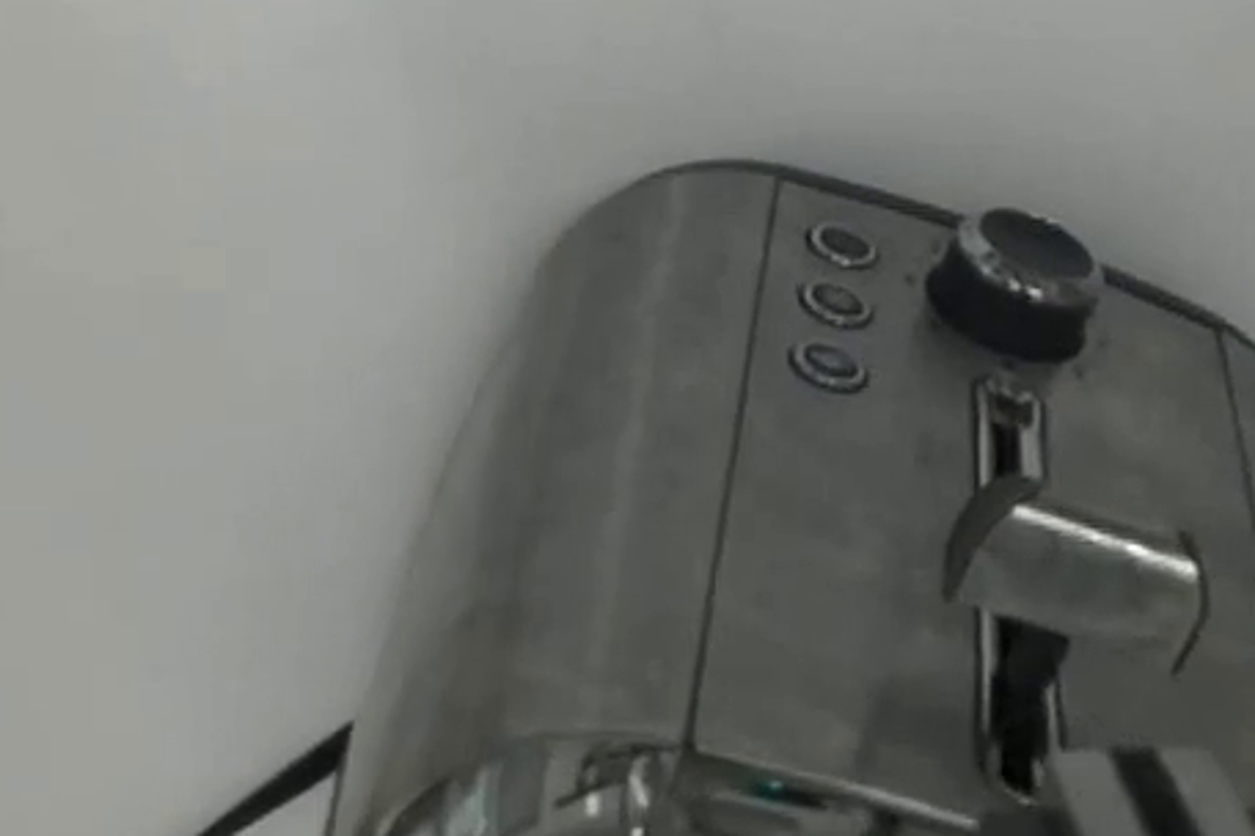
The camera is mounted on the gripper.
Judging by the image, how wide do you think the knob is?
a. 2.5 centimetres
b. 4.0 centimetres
a
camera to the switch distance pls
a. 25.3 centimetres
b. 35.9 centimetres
a
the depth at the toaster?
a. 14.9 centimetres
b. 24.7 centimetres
b
